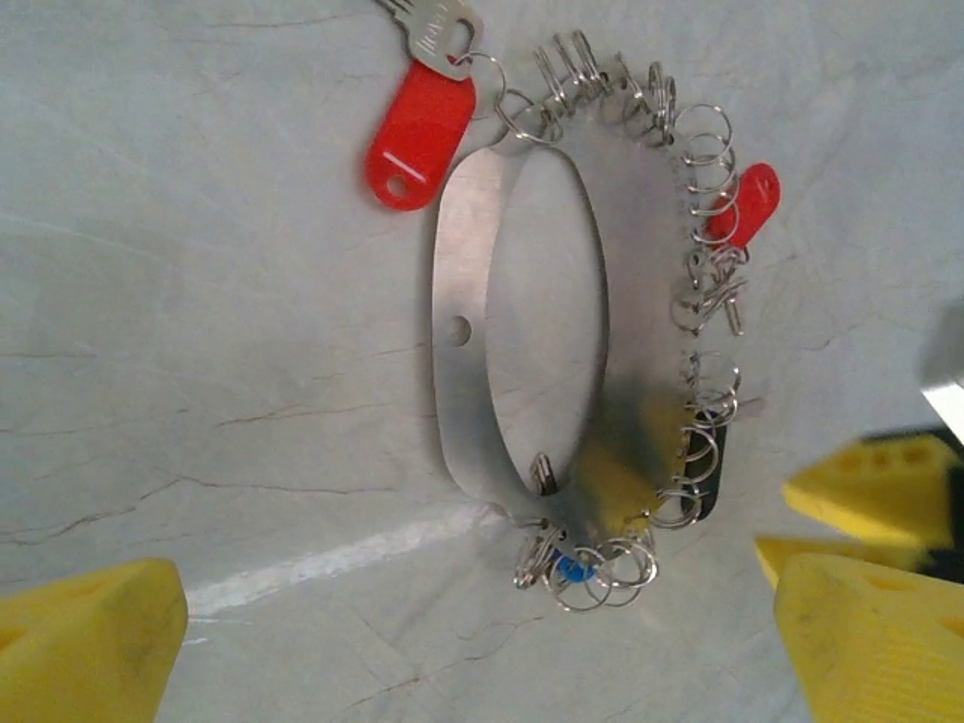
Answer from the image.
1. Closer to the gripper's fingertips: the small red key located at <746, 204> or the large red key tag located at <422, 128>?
large red key tag
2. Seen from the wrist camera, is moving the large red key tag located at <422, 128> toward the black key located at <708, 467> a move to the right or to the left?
right
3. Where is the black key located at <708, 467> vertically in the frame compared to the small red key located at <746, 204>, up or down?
down
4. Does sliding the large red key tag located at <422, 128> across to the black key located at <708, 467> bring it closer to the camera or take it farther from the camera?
farther
